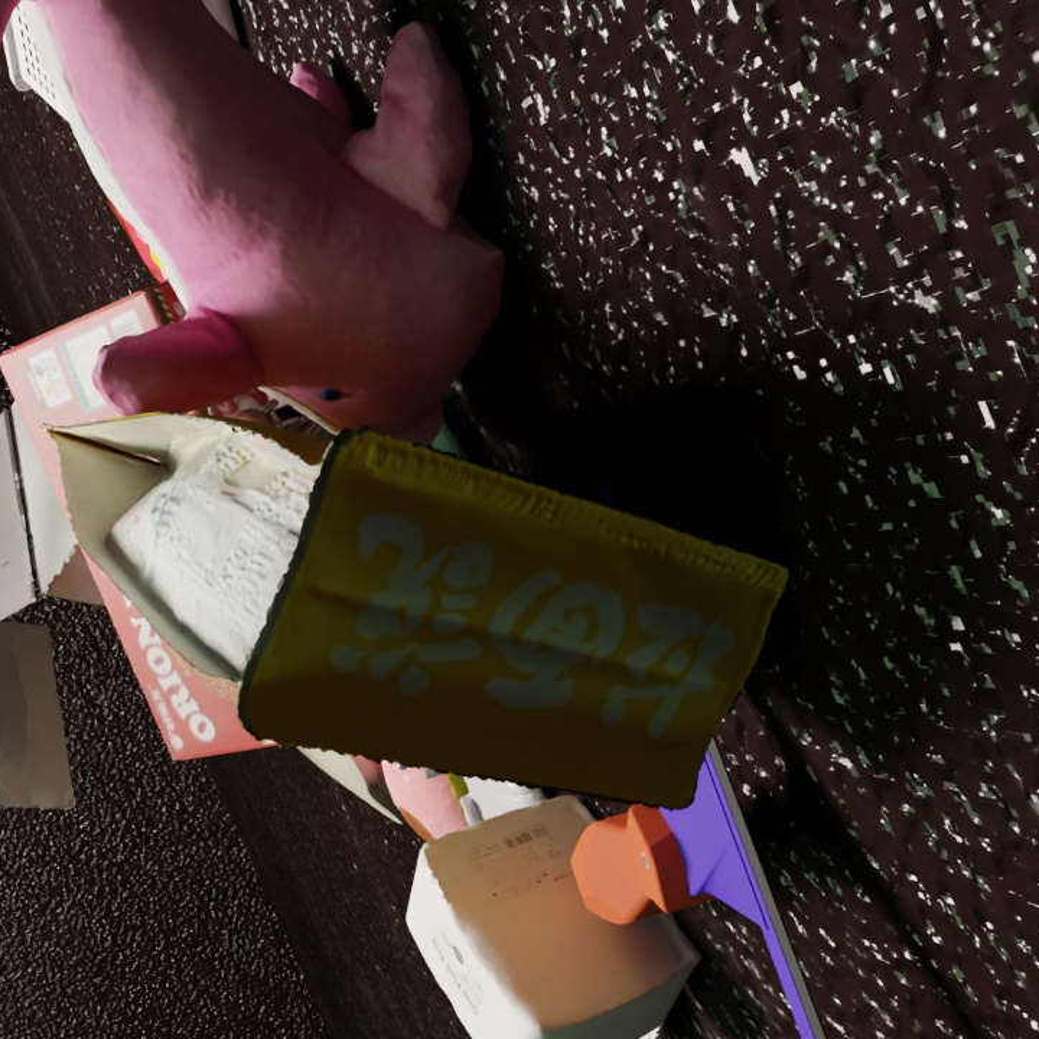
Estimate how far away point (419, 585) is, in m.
0.397
